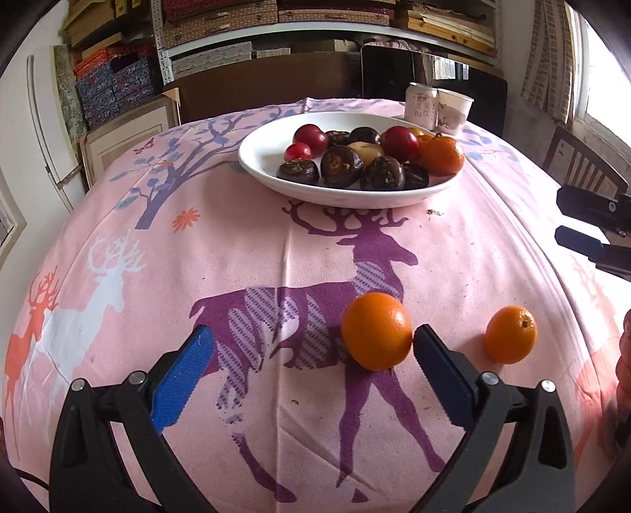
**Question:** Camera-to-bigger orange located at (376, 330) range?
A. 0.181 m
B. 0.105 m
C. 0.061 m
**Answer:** B. 0.105 m

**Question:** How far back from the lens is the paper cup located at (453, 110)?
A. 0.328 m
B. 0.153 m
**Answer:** A. 0.328 m

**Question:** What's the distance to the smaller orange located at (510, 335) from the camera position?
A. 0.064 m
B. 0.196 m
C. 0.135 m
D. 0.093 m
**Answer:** D. 0.093 m

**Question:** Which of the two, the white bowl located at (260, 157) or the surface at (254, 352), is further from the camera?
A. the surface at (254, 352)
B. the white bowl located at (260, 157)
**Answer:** B. the white bowl located at (260, 157)

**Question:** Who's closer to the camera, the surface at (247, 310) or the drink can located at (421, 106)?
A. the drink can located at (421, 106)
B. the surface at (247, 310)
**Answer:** B. the surface at (247, 310)

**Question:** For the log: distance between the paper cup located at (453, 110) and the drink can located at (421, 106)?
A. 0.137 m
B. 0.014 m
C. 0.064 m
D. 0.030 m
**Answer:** C. 0.064 m

